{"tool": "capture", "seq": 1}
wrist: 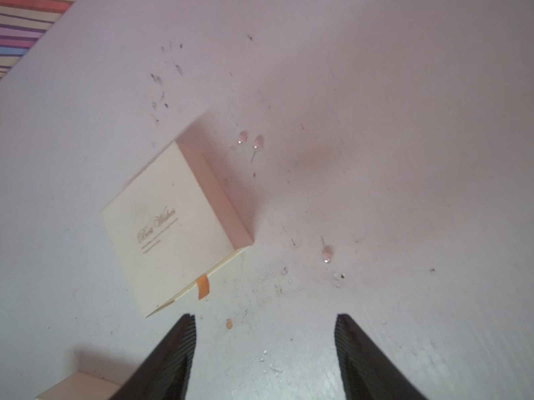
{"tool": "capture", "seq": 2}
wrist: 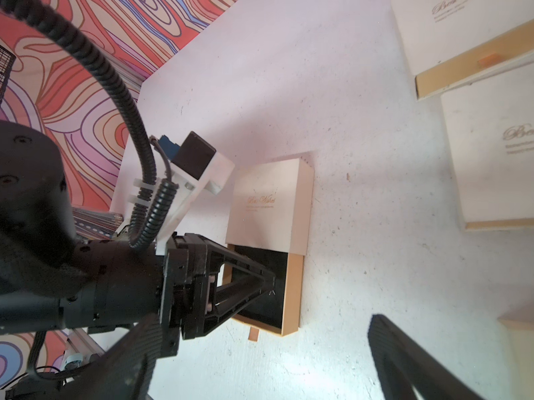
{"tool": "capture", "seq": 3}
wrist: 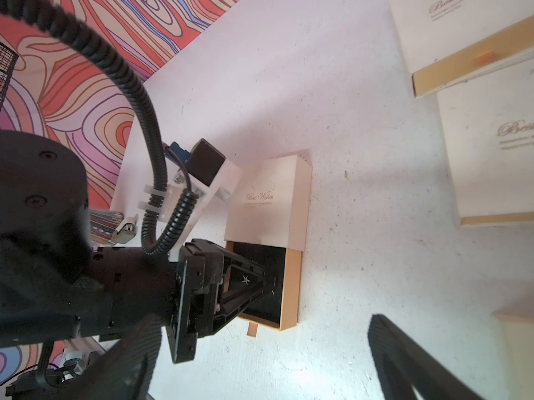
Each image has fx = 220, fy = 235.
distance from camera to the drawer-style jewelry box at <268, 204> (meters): 0.25
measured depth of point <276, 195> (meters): 0.25
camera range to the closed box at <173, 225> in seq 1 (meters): 0.17
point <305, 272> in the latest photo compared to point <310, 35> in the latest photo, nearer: point <305, 272> in the latest photo
